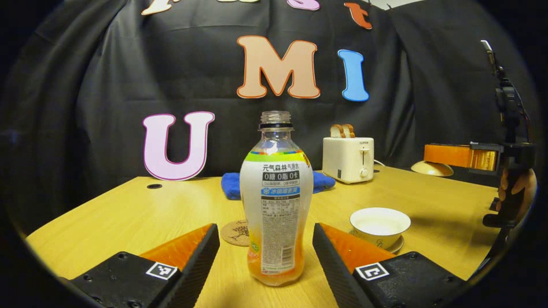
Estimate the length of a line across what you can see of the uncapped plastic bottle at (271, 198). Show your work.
Actual size ≈ 5.7 cm
Opposite edges: (241, 198), (311, 198)
Size in the image = 311 − 241 = 70 px
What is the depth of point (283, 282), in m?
0.14
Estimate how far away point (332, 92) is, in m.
0.77
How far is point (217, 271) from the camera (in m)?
0.17
